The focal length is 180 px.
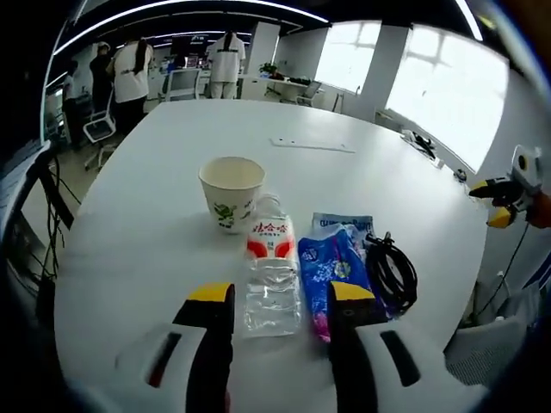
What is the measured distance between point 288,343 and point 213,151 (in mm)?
379

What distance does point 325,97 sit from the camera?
130.90 inches

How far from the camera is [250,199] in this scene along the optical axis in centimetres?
19.3

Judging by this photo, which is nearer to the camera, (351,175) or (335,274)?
(335,274)

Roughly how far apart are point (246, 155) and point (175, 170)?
15.8 cm

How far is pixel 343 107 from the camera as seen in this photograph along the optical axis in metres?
1.47

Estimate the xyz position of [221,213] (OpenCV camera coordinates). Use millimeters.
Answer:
(-67, 10, 198)

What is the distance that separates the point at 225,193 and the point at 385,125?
2510 millimetres

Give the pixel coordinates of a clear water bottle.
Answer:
(271, 275)

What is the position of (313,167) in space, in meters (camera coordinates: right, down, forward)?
(0.074, -0.086, 0.404)

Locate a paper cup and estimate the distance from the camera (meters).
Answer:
[231, 192], 0.175 meters

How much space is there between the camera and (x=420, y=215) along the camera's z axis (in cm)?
36.6

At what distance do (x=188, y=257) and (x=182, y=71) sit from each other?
2.46m

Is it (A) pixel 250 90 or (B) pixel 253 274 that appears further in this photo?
(A) pixel 250 90

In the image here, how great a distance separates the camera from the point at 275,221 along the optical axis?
0.18m

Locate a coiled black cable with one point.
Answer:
[392,271]

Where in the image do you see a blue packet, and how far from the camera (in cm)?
[332,274], 18.6 cm

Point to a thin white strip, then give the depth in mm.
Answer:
[312,145], 503 mm

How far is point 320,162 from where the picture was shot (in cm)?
43.4

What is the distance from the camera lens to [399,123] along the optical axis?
2029mm

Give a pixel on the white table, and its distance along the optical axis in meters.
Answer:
(138, 249), 0.173 meters

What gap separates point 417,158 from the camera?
0.83 m

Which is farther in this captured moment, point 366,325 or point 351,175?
point 351,175
